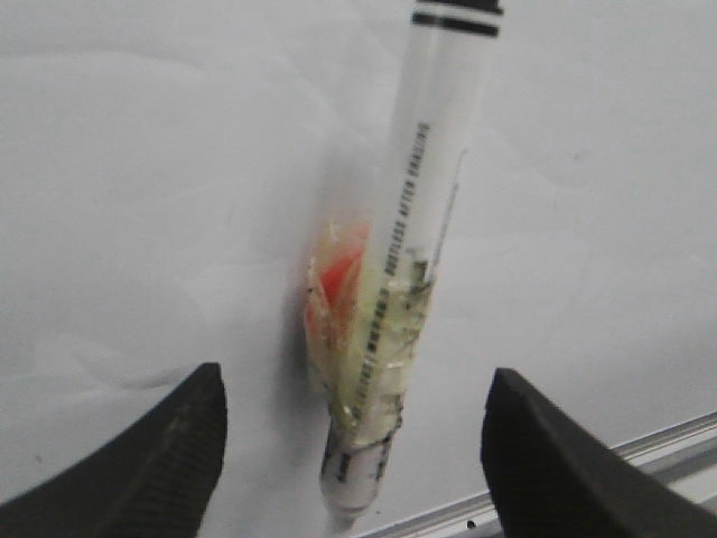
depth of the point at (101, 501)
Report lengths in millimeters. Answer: 66 mm.
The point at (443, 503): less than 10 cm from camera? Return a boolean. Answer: False
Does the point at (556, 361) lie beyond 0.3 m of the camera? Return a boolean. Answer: False
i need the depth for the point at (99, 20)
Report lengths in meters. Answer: 0.090 m.
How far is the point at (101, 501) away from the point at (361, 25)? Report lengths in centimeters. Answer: 8.8 cm.
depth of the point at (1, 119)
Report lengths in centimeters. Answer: 8.9 cm.
